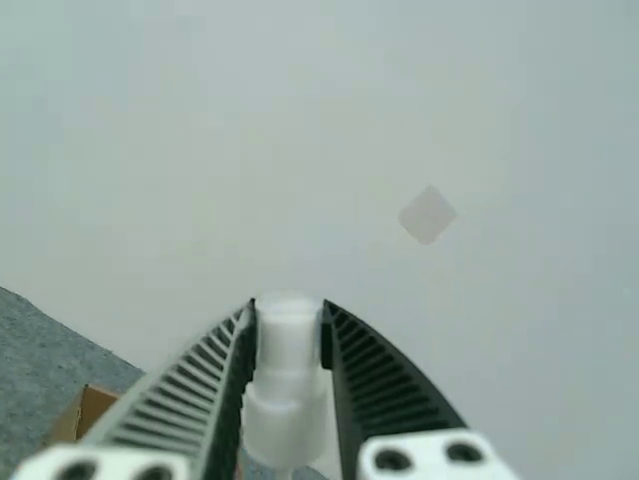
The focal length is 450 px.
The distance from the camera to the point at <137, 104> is 0.477 m.
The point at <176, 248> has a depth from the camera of 0.524 m.
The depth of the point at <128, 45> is 0.460 m.
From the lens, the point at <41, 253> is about 0.500 m away.
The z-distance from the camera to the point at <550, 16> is 0.519 m.
